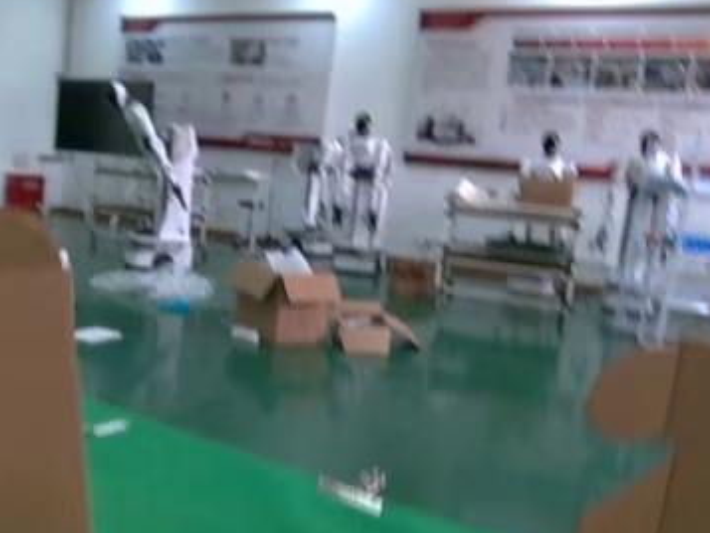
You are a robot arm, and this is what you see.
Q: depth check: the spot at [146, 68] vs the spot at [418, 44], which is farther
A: spot at [146, 68]
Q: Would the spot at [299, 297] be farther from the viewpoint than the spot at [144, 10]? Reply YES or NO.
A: NO
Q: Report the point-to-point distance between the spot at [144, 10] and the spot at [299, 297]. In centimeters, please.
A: 287
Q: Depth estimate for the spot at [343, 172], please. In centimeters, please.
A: 395
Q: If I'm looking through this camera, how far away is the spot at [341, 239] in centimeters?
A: 390
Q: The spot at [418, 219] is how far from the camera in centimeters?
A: 395
